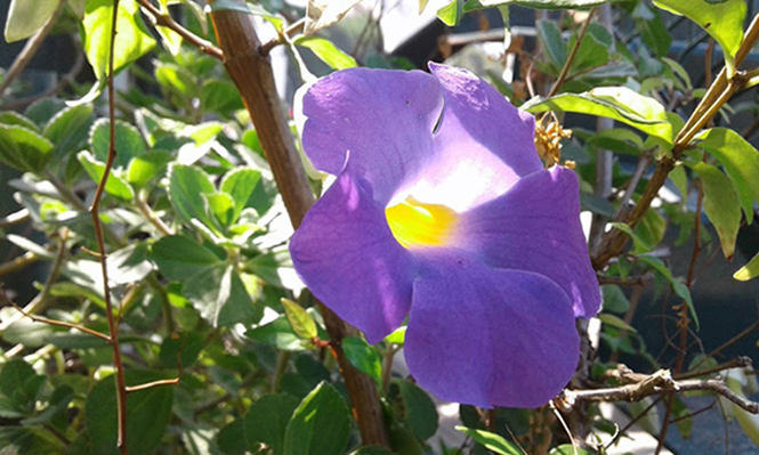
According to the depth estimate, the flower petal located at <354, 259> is 0.187m from the camera.
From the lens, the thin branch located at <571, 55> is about 0.297m away.
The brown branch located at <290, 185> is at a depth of 0.261m.
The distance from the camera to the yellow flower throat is 0.229m.
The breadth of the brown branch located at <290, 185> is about 0.007m.
